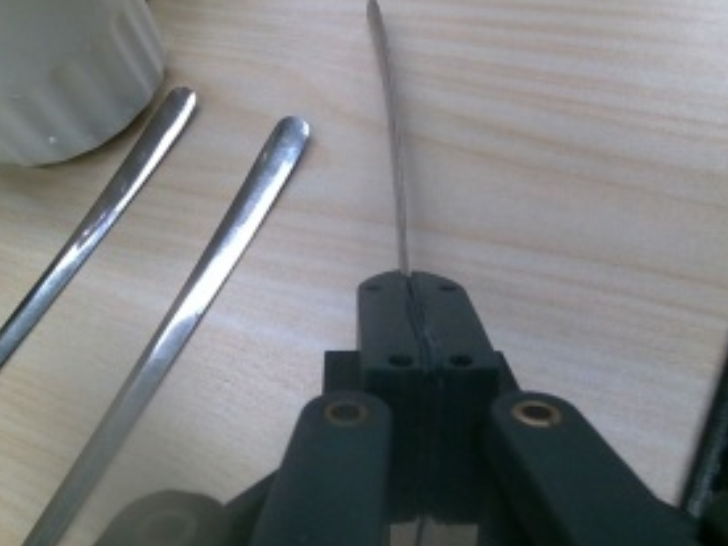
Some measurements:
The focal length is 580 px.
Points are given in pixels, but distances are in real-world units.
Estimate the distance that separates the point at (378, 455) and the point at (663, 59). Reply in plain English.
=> distance from the point at (378, 455) to the point at (663, 59) is roughly 132 millimeters
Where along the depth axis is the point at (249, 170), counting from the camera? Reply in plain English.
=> The range from the camera to the point at (249, 170) is 148 millimeters.
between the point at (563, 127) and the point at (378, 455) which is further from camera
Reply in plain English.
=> Comparing the point at (378, 455) and the point at (563, 127), the more distant object is the point at (563, 127).
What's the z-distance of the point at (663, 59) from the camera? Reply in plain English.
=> Measured from the camera, the point at (663, 59) is 144 millimeters away.
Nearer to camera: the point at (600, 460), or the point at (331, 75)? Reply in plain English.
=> Of the point at (600, 460) and the point at (331, 75), the camera is closer to the point at (600, 460).
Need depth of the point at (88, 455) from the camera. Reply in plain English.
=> In this image, the depth of the point at (88, 455) is roughly 117 millimeters.
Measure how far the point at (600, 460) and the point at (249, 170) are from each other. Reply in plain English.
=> The actual distance between the point at (600, 460) and the point at (249, 170) is close to 112 millimeters.
